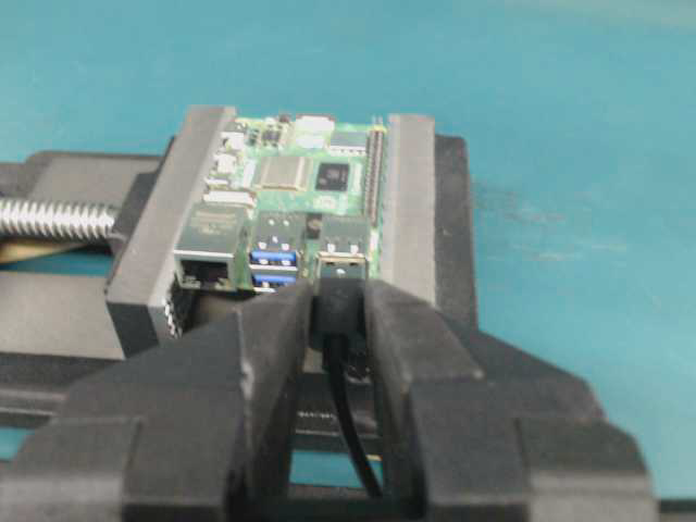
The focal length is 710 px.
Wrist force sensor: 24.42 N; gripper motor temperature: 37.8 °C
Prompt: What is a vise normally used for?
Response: It is used to hold an object firmly in place while it is worked on.

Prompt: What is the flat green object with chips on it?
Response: A circuit board

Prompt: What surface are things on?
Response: A teal tabletop

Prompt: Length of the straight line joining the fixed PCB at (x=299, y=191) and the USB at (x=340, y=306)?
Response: 7.5 centimetres.

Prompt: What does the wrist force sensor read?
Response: The wrist force sensor reads 24.42 N.

